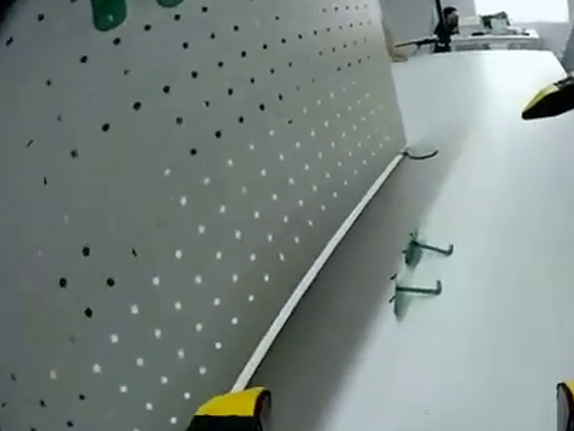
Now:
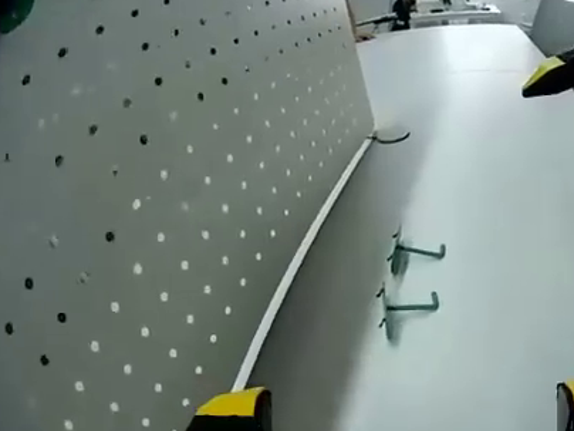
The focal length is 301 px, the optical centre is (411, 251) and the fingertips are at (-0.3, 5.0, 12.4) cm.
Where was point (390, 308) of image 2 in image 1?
[400, 289]
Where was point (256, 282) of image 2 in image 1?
[277, 279]
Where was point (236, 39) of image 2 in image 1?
[273, 69]
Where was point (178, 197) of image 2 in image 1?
[215, 202]
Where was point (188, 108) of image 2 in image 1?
[229, 128]
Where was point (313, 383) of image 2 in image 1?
[322, 358]
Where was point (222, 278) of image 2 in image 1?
[248, 271]
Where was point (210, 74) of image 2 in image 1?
[250, 100]
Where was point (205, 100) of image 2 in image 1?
[244, 122]
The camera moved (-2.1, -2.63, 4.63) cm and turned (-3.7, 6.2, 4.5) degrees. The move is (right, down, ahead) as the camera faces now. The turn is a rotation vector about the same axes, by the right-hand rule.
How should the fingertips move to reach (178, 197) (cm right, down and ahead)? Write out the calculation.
Match in image 1: (215, 202)
Lens distortion: too large to triangulate
Depth by eye ~ 14.0 cm
Right of the camera ~ -14.2 cm
Down from the camera ~ -3.3 cm
Offset = (right, down, depth) - fingertips = (-14.2, -3.3, 14.0) - (-0.3, 5.0, 12.4) = (-13.9, -8.3, 1.6) cm
Between the fingers? no
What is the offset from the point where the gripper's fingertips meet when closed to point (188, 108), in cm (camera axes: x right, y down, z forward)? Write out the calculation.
Match in image 1: (229, 128)
Lens distortion: too large to triangulate
Depth by eye ~ 13.4 cm
Right of the camera ~ -14.0 cm
Down from the camera ~ -8.9 cm
Offset = (right, down, depth) - fingertips = (-14.0, -8.9, 13.4) - (-0.3, 5.0, 12.4) = (-13.7, -13.9, 1.0) cm
Between the fingers? no
